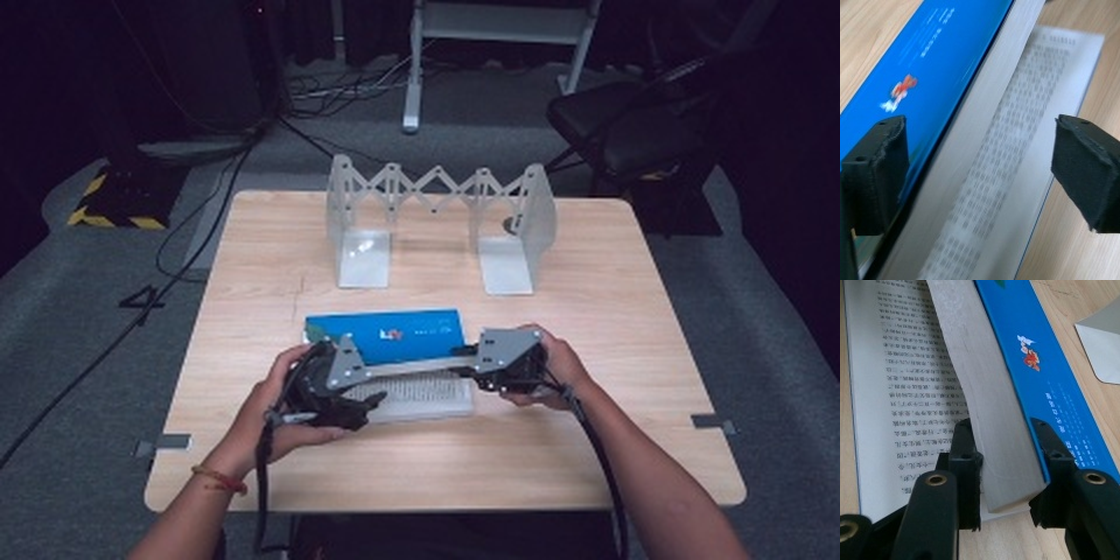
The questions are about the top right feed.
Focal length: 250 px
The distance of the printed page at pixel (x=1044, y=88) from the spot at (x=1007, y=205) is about 10.1 cm.
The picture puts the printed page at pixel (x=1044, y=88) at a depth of 21.3 cm.
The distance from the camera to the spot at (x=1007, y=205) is 17.9 cm.
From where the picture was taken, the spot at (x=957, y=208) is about 18.4 cm away.
